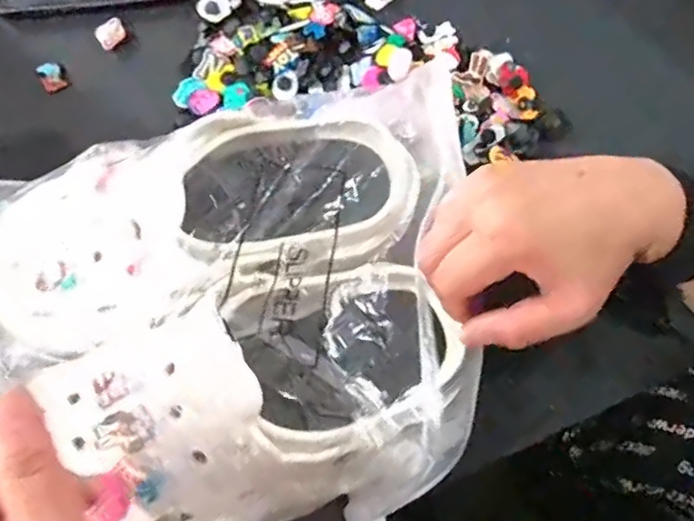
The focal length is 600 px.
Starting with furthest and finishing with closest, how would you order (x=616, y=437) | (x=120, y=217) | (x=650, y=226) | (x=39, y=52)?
(x=616, y=437), (x=39, y=52), (x=120, y=217), (x=650, y=226)

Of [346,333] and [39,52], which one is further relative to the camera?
[39,52]

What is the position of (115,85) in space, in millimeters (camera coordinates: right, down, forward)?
(-179, -141, 491)

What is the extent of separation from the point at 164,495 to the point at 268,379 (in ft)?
0.29

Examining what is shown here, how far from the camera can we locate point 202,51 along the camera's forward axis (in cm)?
47.8

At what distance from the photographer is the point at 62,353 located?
0.34 m

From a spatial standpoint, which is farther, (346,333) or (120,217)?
(120,217)

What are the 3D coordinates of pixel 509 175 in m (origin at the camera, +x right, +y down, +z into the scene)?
(0.084, -0.044, 0.294)

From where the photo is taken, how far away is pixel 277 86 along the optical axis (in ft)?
1.51

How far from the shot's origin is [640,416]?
1.803 ft

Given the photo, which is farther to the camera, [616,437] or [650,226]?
[616,437]

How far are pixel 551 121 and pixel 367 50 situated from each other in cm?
15.6

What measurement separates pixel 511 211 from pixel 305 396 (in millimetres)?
131

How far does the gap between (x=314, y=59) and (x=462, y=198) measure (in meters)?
0.22

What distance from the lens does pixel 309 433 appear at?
30.4 cm

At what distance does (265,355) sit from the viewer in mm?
299

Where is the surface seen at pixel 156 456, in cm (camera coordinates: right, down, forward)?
(-9.1, 9.5, 32.8)

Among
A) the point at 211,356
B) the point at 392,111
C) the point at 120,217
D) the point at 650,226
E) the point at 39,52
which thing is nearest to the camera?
the point at 650,226

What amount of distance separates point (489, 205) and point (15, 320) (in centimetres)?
25.7

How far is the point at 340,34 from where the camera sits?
46.6cm

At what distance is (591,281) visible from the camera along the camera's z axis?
10.71 inches

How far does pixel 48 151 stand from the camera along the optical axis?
47.4 centimetres

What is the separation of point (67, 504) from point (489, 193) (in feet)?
0.69
